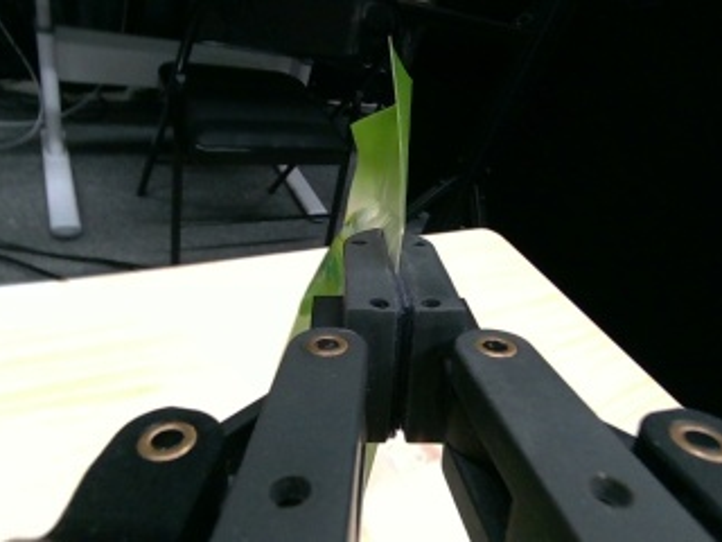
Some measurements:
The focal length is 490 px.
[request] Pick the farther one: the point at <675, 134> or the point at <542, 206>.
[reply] the point at <542, 206>
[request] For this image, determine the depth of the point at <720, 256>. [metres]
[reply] 0.91 meters
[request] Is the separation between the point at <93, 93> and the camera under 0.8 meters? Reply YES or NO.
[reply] NO
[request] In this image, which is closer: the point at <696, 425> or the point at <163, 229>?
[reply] the point at <696, 425>
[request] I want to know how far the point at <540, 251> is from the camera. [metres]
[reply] 1.28 meters
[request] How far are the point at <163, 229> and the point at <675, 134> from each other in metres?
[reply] 1.26 meters
